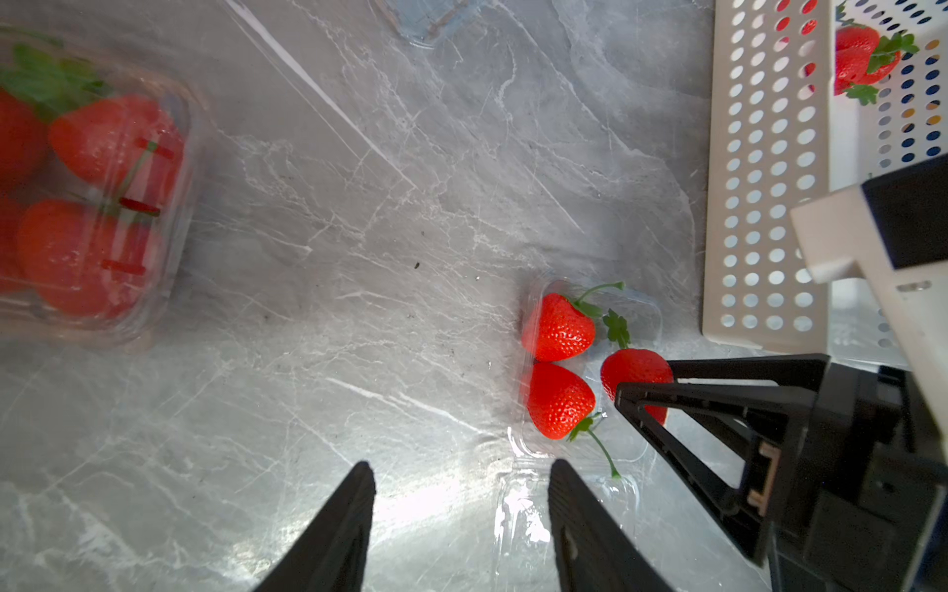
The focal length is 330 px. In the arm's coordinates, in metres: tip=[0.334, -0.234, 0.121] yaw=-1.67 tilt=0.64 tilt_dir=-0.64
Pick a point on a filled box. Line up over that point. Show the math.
Filled box: pixel (93, 205)
Spot straight below the gripper: (400, 396)
Offset right in the image ≈ -0.120 m
Offset up in the image ≈ 0.082 m
Image right, in the arm's axes = (cos(yaw), sin(yaw)) = (cos(-1.67), sin(-1.67)) = (-0.099, -0.995)
Image up, in the arm's axes = (-sin(yaw), cos(yaw)) = (0.995, -0.099)
Move = offset right × image right + offset up × image up = -0.120 × (-0.099, -0.995) + 0.082 × (0.995, -0.099) = (0.093, 0.111) m
Goal = tip + move = (0.334, -0.234) + (0.093, 0.111) = (0.427, -0.123) m
Distance to move = √(0.093² + 0.111²) = 0.145 m
Lined up before moving (within 0.02 m)? 0.145 ≥ 0.02, so no
